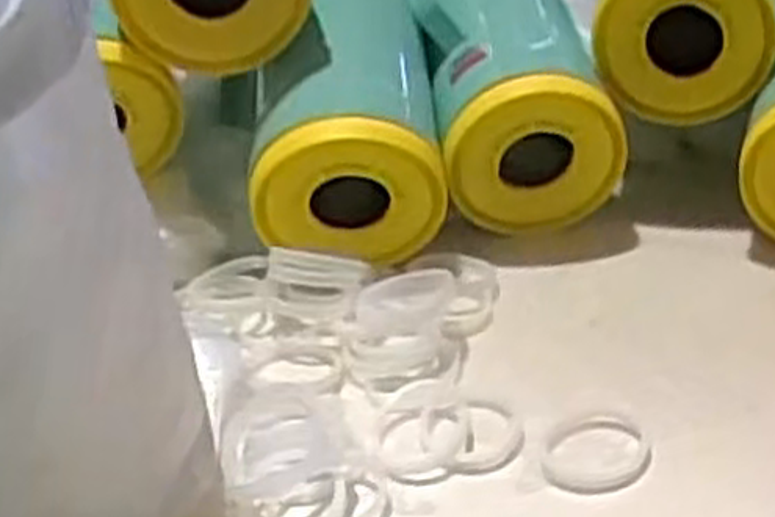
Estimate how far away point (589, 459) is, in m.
0.685
